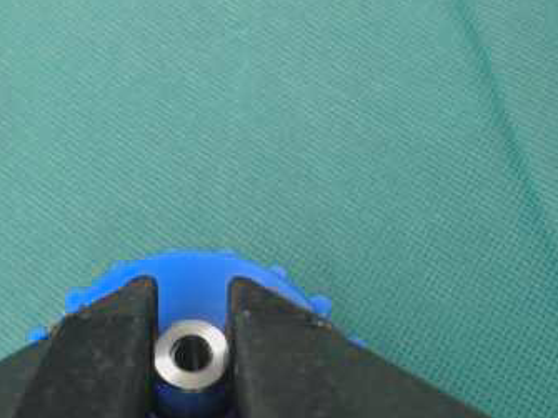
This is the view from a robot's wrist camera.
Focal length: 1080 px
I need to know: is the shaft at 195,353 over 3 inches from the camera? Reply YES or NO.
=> YES.
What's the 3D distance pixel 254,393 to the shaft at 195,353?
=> 1.4 inches.
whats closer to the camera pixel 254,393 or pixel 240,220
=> Pixel 254,393.
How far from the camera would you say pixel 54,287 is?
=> 8.7 inches.
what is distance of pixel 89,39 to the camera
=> 9.9 inches.
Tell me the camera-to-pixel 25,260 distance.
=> 8.8 inches.
